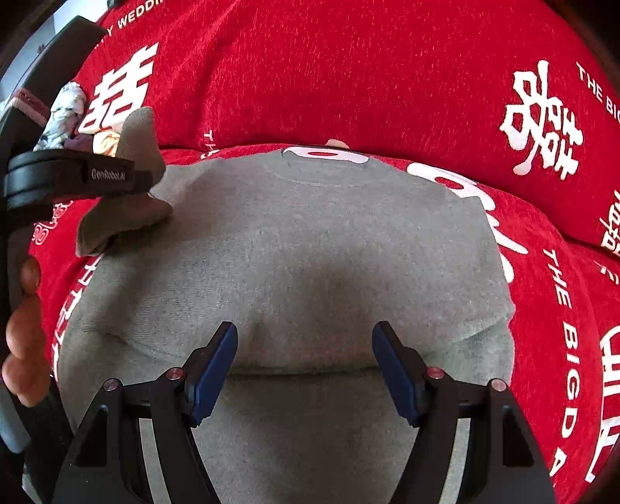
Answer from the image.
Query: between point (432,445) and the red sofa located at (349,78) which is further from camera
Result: red sofa located at (349,78)
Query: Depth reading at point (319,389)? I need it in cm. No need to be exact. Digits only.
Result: 13
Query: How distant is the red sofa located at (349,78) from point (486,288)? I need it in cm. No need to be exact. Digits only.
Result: 30
